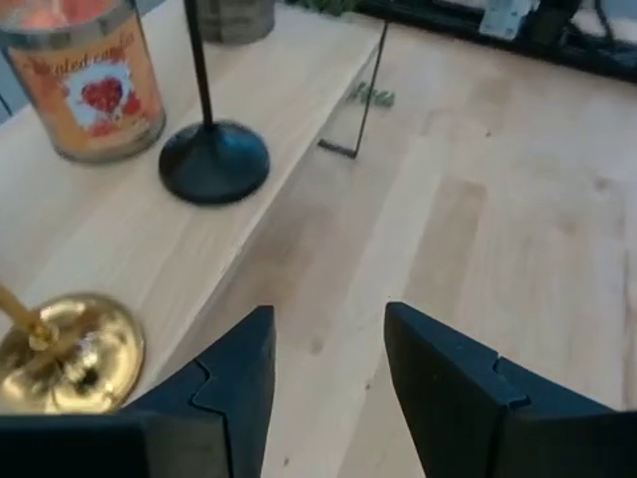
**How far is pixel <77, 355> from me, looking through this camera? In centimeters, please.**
17.2 centimeters

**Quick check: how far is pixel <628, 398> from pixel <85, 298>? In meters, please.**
0.408 meters

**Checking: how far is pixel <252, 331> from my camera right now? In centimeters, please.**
8.7 centimeters

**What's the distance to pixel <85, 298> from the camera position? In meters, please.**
0.200 meters

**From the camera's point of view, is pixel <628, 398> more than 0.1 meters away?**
Yes

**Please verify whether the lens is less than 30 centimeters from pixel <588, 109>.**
No

